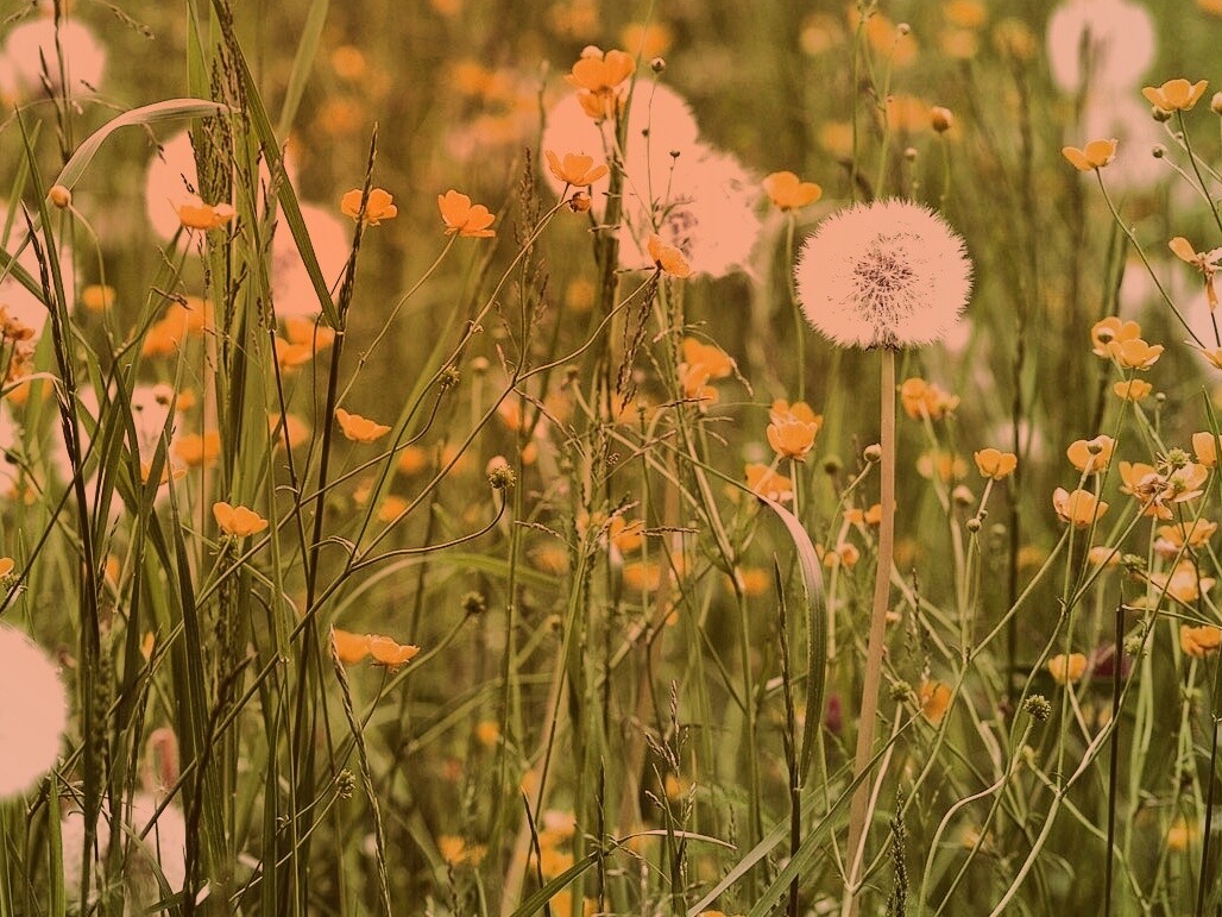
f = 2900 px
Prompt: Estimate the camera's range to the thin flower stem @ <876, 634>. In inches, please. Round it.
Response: 27 in.

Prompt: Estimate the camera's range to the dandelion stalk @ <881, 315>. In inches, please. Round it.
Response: 29 in.

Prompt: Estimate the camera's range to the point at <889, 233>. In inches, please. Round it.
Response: 30 in.

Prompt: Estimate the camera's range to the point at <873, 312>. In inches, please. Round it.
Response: 29 in.

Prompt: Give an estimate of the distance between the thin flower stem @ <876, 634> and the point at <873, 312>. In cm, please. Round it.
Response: 9 cm.

